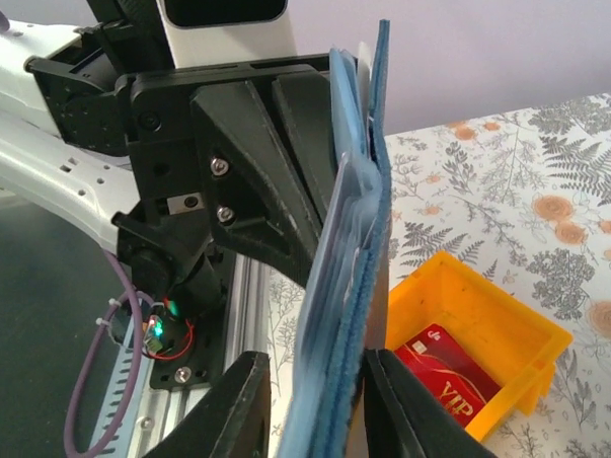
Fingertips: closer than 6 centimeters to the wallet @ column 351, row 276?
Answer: yes
